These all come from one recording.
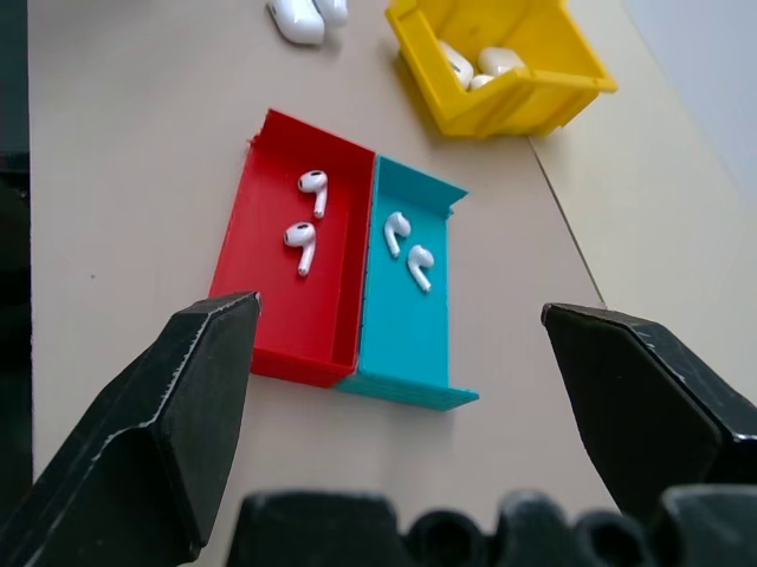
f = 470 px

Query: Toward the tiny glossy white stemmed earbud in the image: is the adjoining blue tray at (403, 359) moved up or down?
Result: up
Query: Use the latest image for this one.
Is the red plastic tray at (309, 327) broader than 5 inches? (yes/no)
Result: No
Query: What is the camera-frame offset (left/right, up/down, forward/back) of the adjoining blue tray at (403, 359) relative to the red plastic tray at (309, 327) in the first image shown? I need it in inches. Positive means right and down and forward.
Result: 2.1, 0.8, 0.7
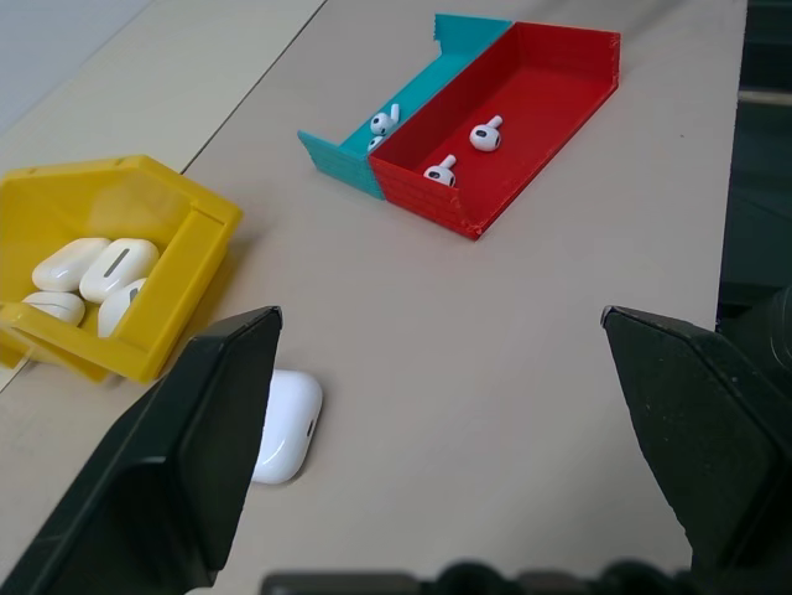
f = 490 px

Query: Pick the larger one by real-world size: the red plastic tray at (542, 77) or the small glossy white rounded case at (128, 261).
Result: red plastic tray
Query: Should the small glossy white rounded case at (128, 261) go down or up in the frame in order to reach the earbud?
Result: up
